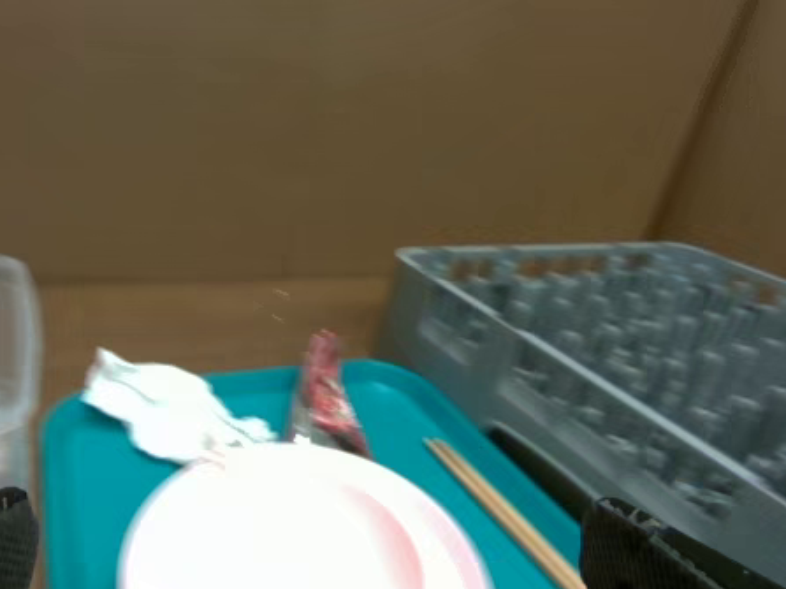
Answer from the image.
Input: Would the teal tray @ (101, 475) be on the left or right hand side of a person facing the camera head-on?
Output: Right.
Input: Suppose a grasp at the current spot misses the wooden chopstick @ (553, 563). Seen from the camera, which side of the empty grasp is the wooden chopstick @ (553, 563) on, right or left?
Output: Right.
